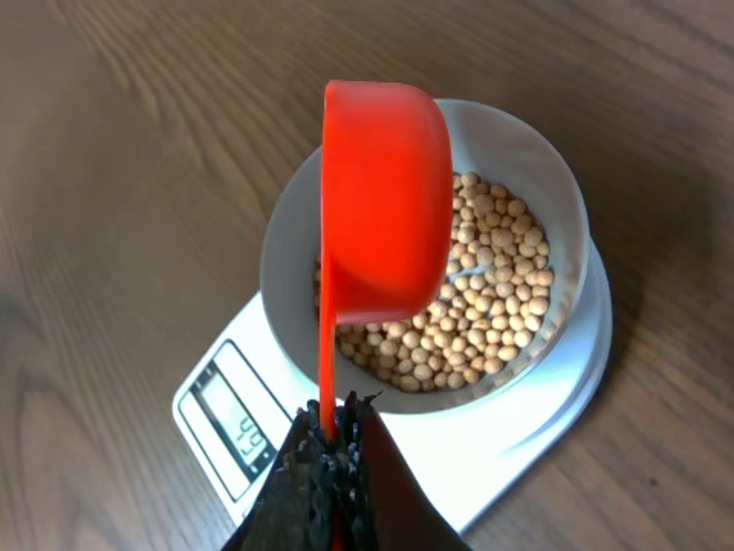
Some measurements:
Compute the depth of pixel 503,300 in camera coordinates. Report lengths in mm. Roughly 201 millimetres from the viewpoint.
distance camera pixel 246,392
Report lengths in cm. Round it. About 26 centimetres from the camera.
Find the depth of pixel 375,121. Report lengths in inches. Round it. 5 inches.
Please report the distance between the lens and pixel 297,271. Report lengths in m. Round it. It's about 0.21 metres away.
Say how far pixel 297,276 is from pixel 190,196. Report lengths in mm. roughly 171 millimetres
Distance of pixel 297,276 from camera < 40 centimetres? Yes
